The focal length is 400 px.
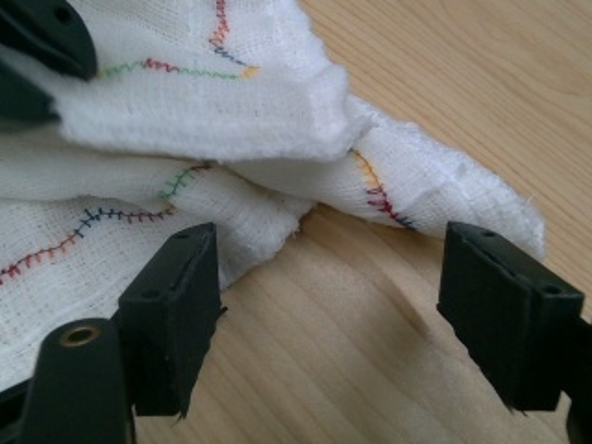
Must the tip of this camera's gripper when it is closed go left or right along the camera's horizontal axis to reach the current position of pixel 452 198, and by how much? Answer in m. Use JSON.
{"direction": "right", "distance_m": 0.027}

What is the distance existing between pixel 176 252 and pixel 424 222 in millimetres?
56

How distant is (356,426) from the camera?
98 millimetres

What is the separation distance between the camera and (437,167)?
0.304ft

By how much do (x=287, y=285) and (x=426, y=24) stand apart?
0.423 ft

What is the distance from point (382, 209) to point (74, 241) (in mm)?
73

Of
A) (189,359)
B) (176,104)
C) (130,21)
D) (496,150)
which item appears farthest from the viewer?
(496,150)

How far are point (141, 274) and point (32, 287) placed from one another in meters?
0.036

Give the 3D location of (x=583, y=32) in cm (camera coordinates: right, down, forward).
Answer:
(13.2, -8.7, 18.2)

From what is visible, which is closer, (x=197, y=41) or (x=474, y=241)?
(x=474, y=241)

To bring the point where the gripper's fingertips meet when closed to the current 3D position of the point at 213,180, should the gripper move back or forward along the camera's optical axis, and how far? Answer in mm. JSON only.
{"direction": "back", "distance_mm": 23}

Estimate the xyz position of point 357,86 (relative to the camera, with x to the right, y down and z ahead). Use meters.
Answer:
(0.023, -0.050, 0.146)

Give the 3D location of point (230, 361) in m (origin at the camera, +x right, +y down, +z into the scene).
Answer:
(-0.016, 0.035, 0.100)

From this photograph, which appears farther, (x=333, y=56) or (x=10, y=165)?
(x=333, y=56)

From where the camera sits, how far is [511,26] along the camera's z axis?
6.93 inches

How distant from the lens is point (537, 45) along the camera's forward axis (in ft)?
0.568

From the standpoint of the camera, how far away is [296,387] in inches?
3.91

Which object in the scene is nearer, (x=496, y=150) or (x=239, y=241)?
(x=239, y=241)

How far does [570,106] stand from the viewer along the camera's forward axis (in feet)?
0.522

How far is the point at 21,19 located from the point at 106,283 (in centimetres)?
5.5

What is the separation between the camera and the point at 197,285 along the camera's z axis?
0.234 ft

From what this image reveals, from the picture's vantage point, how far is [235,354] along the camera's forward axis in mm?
100

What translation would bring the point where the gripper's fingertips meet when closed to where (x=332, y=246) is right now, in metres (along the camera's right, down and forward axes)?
(0.001, -0.001, 0.005)

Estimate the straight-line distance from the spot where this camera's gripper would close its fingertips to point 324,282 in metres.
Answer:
0.008

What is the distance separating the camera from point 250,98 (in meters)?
0.095

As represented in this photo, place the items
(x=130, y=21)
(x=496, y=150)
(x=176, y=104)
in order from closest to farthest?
(x=176, y=104) → (x=130, y=21) → (x=496, y=150)

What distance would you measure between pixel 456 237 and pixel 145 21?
105mm
